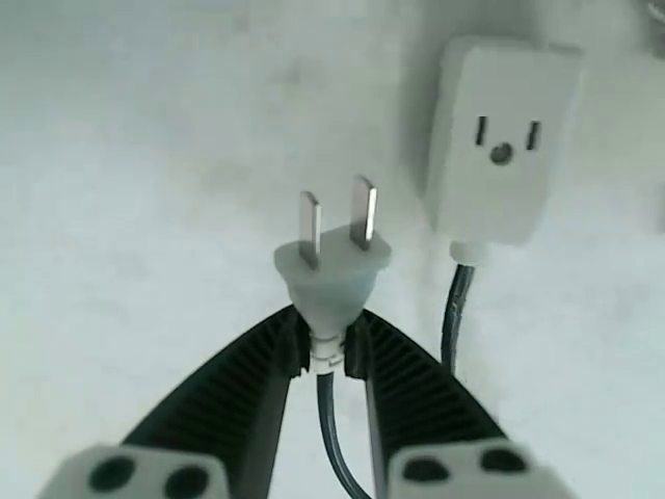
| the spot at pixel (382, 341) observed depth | 11.2 cm |
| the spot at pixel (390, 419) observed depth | 8.8 cm |
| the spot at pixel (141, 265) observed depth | 14.6 cm |
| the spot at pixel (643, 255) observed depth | 16.4 cm |
